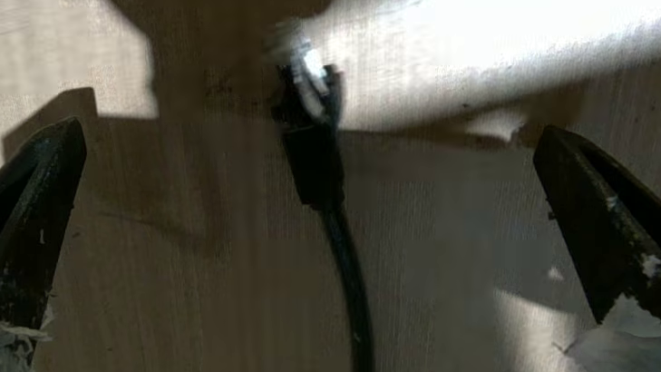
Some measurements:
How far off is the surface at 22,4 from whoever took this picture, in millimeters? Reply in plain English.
It's 131 mm away.
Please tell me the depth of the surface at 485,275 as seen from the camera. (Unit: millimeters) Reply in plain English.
I'd estimate 160 mm.
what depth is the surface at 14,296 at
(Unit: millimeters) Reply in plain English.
81 mm from the camera.
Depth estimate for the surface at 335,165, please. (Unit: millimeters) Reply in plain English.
141 mm or so.
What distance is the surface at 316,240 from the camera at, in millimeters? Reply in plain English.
Its depth is about 157 mm.
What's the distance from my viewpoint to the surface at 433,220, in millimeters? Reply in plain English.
I'd estimate 153 mm.
